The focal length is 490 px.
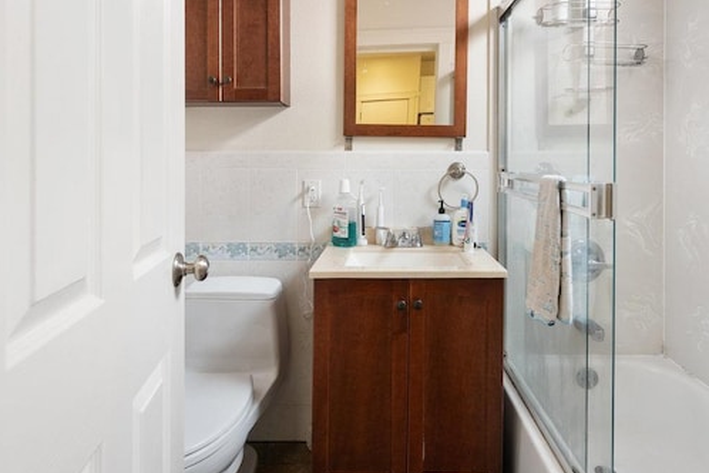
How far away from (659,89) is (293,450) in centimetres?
209

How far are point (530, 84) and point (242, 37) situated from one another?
1.10m

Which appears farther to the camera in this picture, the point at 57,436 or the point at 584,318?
the point at 584,318

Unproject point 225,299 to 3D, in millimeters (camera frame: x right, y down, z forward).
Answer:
(-475, 233, 1879)

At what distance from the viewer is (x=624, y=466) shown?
1652 mm

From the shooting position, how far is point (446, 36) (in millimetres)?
1955

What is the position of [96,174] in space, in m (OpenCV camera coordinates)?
(-0.30, -0.07, 0.60)

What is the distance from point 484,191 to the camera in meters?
2.00

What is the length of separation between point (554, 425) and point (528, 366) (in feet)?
0.87

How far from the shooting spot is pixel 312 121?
2.06 meters

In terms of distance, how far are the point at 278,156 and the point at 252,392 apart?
927mm

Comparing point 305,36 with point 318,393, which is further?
point 305,36

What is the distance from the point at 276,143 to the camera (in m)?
2.07

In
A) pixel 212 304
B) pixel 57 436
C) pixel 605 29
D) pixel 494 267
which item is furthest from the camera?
pixel 212 304

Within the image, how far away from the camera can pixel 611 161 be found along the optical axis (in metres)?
1.00

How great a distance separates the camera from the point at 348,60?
6.55 ft

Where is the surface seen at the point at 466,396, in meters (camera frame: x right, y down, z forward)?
(0.36, 0.51, 1.57)

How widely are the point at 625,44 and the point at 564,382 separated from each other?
1.35 meters

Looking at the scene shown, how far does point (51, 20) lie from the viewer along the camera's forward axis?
0.49 metres

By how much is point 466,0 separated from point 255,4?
0.84 metres

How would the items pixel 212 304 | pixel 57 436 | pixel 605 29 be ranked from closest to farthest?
pixel 57 436 < pixel 605 29 < pixel 212 304

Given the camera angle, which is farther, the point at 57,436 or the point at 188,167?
the point at 188,167

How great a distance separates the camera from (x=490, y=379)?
5.11ft
